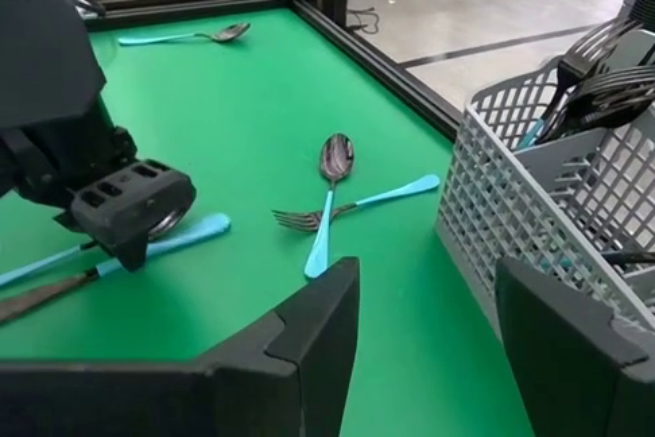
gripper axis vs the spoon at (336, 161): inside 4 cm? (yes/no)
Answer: no
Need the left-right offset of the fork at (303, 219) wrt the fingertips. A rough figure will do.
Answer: From here, 8 cm to the left.
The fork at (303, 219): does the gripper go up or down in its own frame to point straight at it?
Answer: For pointing at the fork at (303, 219), the required vertical shift in gripper coordinates is down.
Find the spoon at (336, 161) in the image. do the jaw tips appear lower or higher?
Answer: In the image, the jaw tips appear lower than the spoon at (336, 161).
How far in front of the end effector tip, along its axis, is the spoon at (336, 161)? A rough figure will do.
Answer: That'd be 33 cm.
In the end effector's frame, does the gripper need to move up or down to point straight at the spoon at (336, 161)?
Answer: In gripper coordinates, the vertical direction toward the spoon at (336, 161) is down.
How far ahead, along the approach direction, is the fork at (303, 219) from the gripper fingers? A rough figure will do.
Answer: That'd be 26 cm.
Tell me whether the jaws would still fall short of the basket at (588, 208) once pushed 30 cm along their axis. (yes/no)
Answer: no
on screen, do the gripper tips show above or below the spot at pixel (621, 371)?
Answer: In the photo, the gripper tips are above the spot at pixel (621, 371).
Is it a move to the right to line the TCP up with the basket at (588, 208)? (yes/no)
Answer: yes
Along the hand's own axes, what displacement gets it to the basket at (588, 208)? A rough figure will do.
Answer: Move 14 cm to the right, 7 cm down and 21 cm forward.
